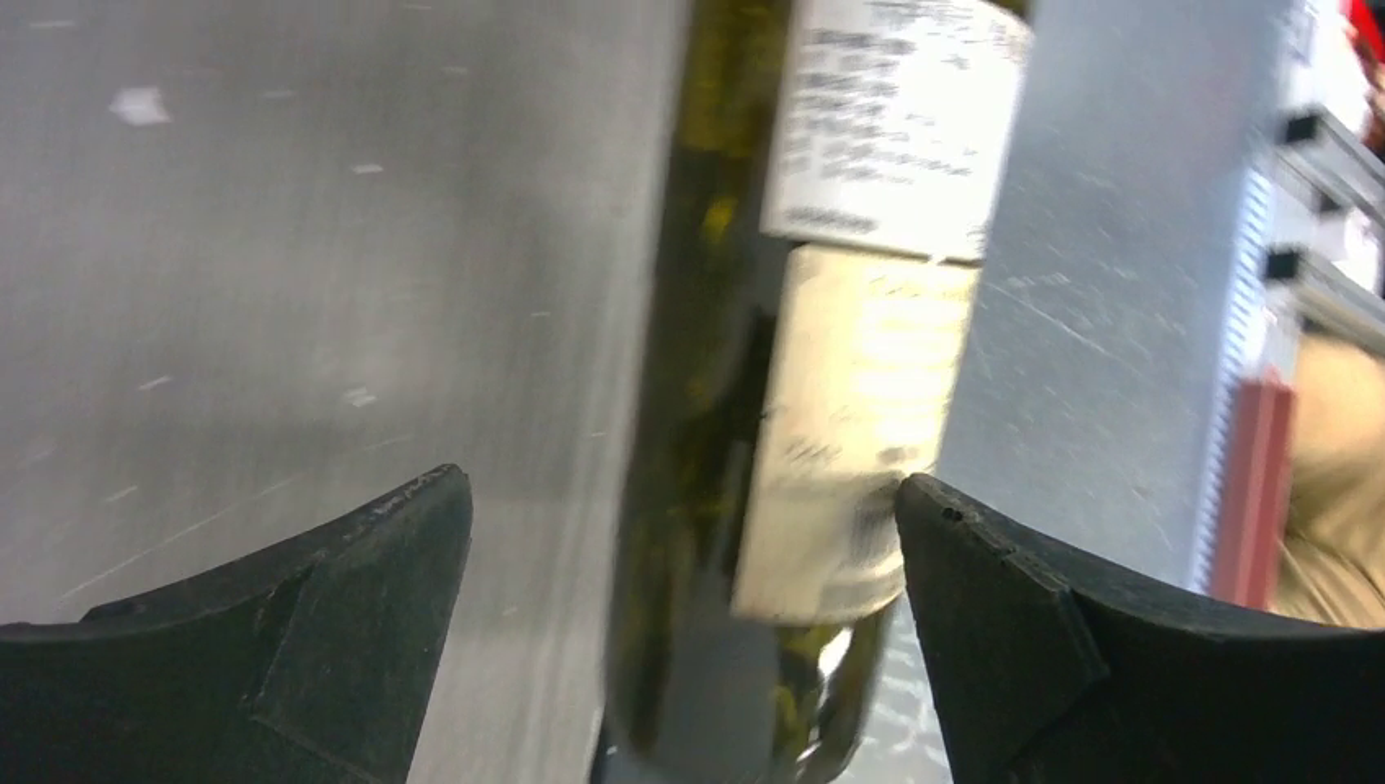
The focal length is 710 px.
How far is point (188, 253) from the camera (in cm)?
21.7
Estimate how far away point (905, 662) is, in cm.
37.7
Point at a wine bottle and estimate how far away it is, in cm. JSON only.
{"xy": [848, 97], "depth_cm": 12.5}
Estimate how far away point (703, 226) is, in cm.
13.8
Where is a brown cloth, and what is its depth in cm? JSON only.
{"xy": [1330, 592], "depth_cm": 76.7}
